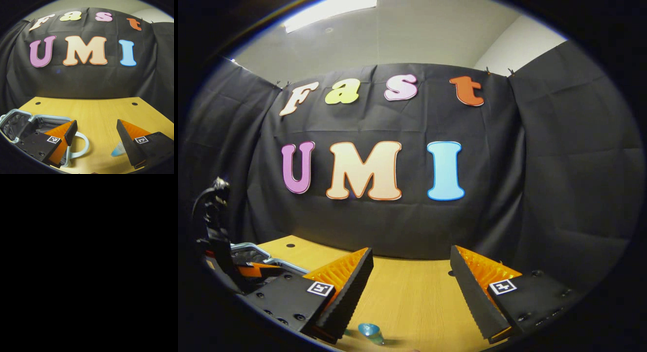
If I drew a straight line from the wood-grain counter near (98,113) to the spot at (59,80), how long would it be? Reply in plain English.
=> I get 42cm.
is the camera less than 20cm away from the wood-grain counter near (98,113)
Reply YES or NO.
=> NO
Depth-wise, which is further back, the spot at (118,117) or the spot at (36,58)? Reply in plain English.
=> The spot at (36,58), I'd say.
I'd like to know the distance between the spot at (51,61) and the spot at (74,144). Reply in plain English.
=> The distance is about 64cm.
